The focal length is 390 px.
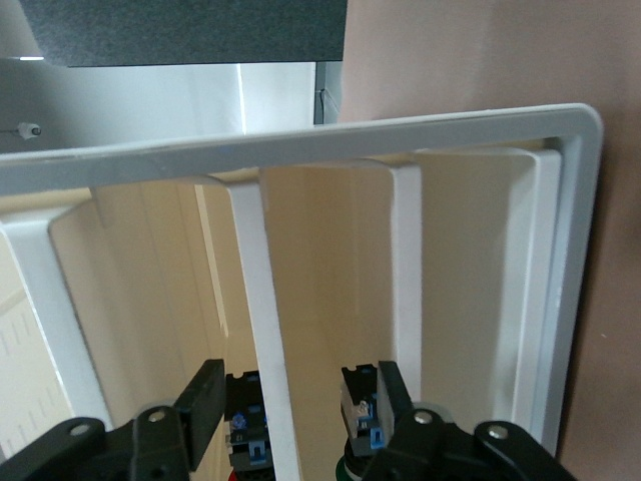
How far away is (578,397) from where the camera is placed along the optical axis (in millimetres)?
205

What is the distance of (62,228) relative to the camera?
0.129m

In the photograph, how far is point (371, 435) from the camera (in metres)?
0.217

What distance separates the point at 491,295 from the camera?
9.03 inches

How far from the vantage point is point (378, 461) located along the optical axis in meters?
0.087

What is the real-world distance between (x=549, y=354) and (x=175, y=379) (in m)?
0.213

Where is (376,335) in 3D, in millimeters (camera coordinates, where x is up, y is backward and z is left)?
(-54, -234, -32)

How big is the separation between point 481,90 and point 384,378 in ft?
0.689

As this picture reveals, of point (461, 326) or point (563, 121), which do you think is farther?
point (461, 326)

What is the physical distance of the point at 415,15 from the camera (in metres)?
0.340

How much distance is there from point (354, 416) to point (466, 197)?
0.147 meters

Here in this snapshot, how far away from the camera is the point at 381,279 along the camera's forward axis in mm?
203

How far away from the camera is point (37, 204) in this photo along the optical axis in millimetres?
134

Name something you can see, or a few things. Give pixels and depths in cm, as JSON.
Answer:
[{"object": "white drawer panel", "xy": [263, 321], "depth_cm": 16.0}]

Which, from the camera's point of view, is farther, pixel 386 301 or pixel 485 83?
pixel 485 83

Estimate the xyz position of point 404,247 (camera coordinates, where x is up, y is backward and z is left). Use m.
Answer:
(-0.001, -0.172, -0.036)

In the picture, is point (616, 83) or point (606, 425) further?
point (606, 425)

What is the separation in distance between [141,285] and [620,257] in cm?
23.1
